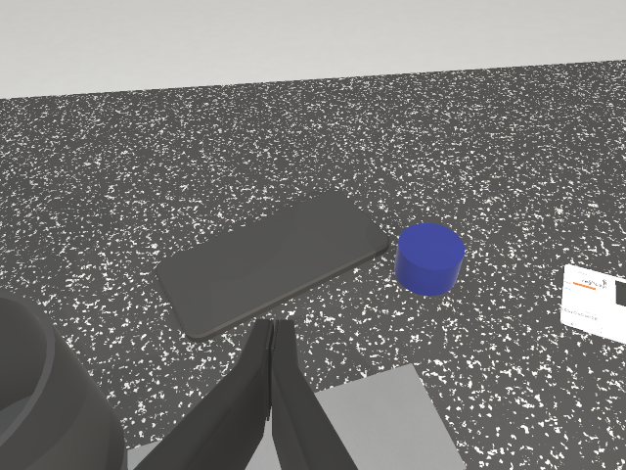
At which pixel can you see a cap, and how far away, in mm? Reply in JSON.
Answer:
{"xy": [428, 258], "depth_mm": 290}

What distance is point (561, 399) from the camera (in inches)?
9.85

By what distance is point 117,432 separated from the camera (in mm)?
231

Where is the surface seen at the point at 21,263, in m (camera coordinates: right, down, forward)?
(-0.209, 0.021, 0.329)

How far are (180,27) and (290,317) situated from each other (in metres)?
2.731

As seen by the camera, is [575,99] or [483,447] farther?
[575,99]

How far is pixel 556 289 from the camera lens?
0.303 meters

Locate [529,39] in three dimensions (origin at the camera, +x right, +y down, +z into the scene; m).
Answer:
(1.130, -1.018, 2.404)

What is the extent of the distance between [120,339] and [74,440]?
9.9cm

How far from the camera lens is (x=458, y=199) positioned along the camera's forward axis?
1.215 ft

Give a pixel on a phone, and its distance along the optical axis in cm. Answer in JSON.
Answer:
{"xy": [267, 263], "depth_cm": 31.3}

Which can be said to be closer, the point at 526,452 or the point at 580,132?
the point at 526,452

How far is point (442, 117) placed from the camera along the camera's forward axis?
1.506 feet

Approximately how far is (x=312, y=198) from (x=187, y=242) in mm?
101

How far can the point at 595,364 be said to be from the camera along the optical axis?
0.264 meters

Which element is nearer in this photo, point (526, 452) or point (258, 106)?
point (526, 452)

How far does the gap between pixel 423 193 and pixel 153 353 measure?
23.6cm

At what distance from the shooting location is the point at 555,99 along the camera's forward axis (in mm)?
481

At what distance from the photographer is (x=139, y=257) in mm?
332
